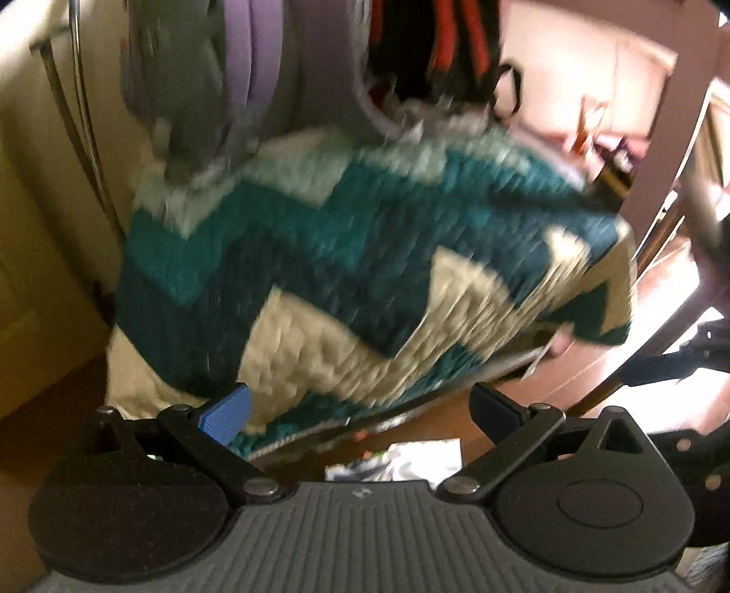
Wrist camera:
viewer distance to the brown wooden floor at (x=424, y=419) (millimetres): 590
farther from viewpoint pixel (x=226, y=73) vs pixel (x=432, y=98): pixel (x=432, y=98)
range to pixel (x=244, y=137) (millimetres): 298
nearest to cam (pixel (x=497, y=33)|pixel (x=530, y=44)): pixel (x=497, y=33)
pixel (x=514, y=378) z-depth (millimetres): 655
